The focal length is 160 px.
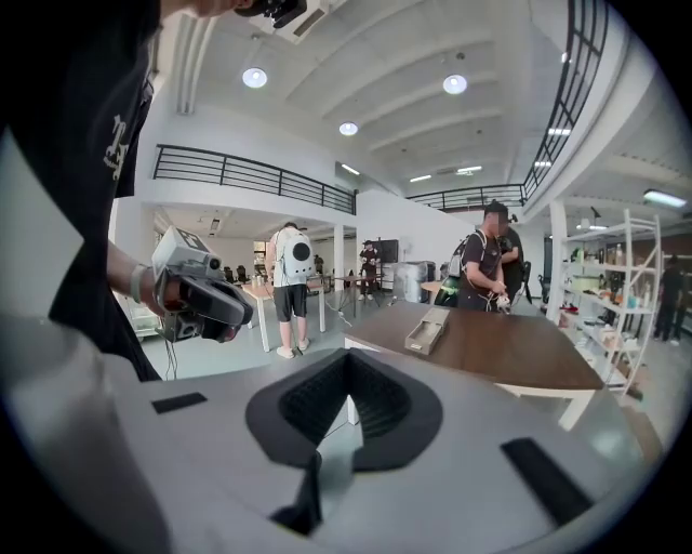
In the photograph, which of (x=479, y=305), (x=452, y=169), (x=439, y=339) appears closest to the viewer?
(x=439, y=339)

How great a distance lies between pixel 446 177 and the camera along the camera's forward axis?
6.886 meters

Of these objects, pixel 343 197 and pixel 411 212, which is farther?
pixel 343 197

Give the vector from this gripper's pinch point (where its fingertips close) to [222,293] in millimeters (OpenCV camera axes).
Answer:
(-149, -26, 64)

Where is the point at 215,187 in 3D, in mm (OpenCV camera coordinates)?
(-2890, -1829, 2722)

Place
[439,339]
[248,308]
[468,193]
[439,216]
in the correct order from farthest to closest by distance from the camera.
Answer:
[468,193], [439,216], [439,339], [248,308]

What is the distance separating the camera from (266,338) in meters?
1.805

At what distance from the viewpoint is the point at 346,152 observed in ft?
17.843

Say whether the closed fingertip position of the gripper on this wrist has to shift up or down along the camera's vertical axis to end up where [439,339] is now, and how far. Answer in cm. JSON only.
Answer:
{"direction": "down", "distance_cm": 27.8}

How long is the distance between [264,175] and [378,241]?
151.05 inches

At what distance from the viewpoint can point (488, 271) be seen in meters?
1.141

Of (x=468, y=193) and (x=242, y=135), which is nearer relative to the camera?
(x=242, y=135)

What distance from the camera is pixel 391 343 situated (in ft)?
2.370

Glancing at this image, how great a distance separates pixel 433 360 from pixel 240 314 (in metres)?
0.676

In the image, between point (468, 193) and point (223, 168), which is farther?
point (468, 193)

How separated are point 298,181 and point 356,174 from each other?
3.974 m

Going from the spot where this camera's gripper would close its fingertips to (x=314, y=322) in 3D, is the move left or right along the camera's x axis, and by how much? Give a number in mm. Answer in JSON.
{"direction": "left", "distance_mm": 628}

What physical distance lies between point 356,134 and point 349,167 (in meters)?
1.254

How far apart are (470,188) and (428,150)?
2.531 metres

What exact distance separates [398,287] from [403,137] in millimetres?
5535

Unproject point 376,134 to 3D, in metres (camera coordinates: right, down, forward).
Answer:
(1.017, -5.042, 4.912)

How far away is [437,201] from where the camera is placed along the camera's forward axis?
5.696 m

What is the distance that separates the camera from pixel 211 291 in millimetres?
161

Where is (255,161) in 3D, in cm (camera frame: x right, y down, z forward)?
(-232.2, -274.5, 328.3)

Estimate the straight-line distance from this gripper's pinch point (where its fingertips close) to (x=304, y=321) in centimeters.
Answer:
189.6

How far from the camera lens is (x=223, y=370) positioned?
4.510 ft

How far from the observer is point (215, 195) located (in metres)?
2.748
